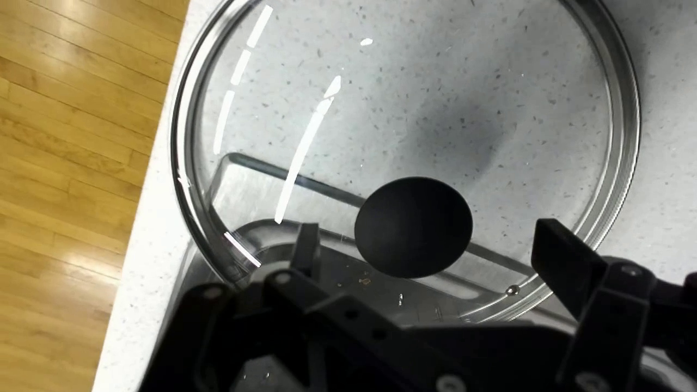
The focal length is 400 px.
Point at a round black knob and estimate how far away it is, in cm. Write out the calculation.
Position in the image: (412, 229)
Edges: (354, 227), (472, 227)
Size in the image = 472 - 354 = 118 px
True size ~ 5.7 cm
Distance = focal length * true size / size in the image = 400 * 5.7 / 118 = 19.3 cm
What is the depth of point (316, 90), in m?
0.23
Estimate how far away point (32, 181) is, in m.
1.24
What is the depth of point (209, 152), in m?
0.25
